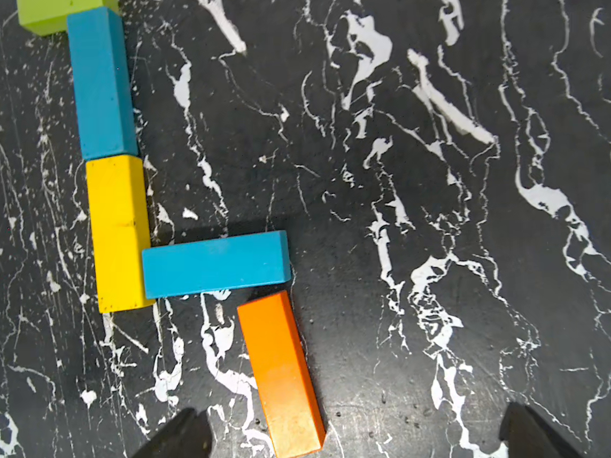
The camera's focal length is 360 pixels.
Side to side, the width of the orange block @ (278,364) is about 1.2in.
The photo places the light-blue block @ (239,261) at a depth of 8.6in.
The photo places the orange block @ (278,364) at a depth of 8.4in.
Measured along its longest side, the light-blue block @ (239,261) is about 3.6in.
